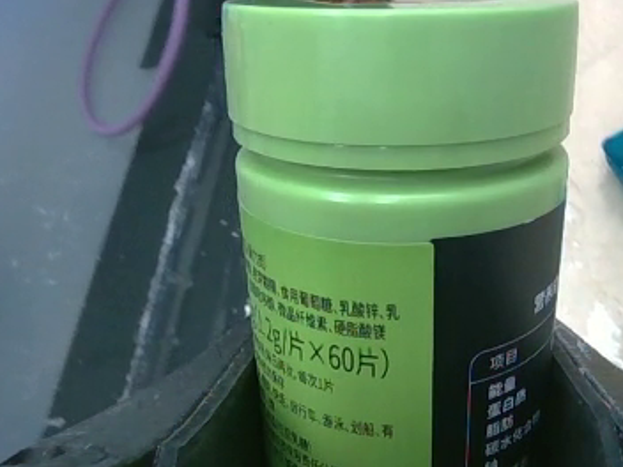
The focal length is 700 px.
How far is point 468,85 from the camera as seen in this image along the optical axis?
3.03 inches

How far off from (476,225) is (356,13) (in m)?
0.028

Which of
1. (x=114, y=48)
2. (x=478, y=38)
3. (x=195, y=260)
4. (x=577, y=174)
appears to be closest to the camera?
(x=478, y=38)

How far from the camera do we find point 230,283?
390 millimetres

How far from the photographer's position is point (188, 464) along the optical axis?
3.22 inches

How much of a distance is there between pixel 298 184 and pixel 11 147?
482mm

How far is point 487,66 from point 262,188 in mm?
32

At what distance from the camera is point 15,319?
0.447 m

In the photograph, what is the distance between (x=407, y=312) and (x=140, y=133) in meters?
0.406

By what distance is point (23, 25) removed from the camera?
0.577 metres

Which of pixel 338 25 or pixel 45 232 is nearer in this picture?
pixel 338 25

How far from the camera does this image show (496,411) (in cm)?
9.5

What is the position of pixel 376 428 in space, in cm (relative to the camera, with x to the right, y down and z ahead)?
(0.9, 2.6, 9.4)

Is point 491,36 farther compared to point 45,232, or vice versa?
point 45,232

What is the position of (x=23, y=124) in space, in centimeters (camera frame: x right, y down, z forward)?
(-20.0, -7.7, 52.4)

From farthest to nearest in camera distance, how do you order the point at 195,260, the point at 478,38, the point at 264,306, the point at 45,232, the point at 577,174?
the point at 45,232, the point at 195,260, the point at 577,174, the point at 264,306, the point at 478,38

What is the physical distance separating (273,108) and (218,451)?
0.045 metres

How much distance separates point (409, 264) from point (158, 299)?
0.336 m

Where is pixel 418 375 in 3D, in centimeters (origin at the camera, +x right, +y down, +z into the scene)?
(1.4, 1.9, 9.0)

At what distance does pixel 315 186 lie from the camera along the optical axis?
0.278 feet

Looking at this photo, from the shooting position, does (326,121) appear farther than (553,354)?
No

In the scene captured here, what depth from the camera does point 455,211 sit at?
8.2 centimetres

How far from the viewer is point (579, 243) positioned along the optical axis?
31.3cm
